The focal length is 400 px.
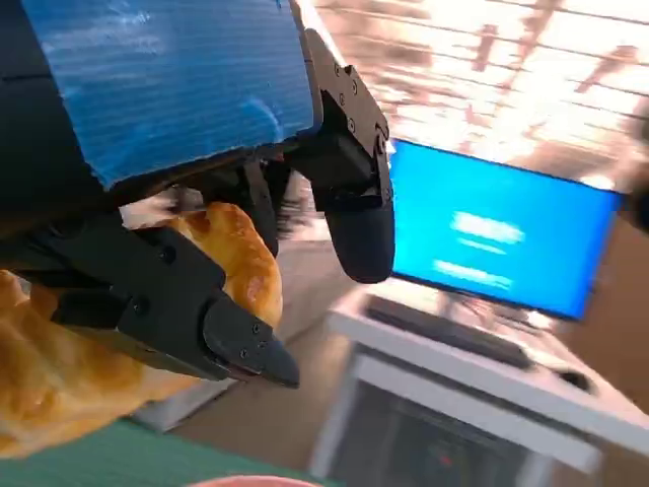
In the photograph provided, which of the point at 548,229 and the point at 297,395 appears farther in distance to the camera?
the point at 297,395

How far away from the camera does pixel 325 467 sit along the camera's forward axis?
1.186 meters

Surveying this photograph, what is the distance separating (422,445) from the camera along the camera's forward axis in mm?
1131

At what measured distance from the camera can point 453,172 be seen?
0.968m

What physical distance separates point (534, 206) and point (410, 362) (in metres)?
0.478

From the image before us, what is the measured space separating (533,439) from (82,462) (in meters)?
0.879

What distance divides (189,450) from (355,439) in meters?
0.894

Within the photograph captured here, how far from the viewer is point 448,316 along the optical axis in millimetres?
1105

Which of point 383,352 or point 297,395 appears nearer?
point 383,352

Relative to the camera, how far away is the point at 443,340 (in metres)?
0.973

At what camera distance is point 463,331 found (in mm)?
1049

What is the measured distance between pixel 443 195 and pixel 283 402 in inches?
49.27

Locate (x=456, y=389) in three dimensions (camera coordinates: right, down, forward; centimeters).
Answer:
(30.8, 33.0, 91.2)

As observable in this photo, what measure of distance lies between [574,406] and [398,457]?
1.732ft

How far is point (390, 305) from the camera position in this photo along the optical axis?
1101 millimetres

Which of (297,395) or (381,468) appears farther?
(297,395)

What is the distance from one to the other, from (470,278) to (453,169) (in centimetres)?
27.0

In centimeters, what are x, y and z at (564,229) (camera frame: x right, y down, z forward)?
(57.8, -3.9, 94.5)

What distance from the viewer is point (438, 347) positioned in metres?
0.919

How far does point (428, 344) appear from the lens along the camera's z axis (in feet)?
3.019

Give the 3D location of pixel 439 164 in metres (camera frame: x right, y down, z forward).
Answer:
(0.284, -0.198, 0.971)
